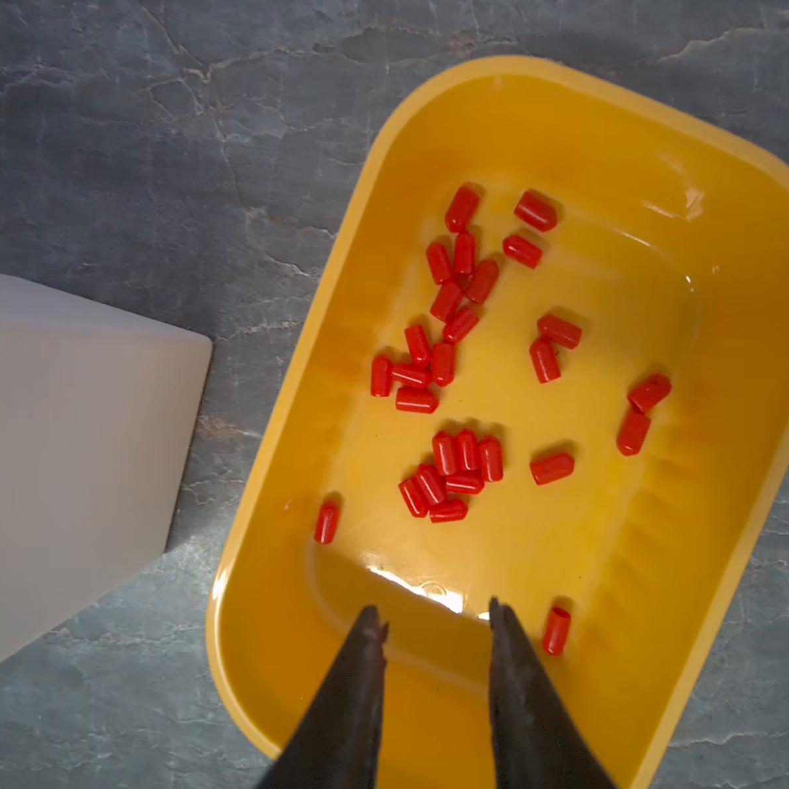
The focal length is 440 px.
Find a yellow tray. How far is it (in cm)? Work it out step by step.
Position in the image: (788, 205)
Edges: (291, 364), (758, 536)
Size in pixels = √((758 − 291)² + (536 − 364)²) = 498 px
Actual size ≈ 16.8 cm
Depth = focal length × actual size ÷ size in pixels = 440 × 16.8 ÷ 498 = 14.8 cm
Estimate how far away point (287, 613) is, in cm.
19.1
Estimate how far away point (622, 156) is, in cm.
16.8
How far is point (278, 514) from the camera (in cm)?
17.4
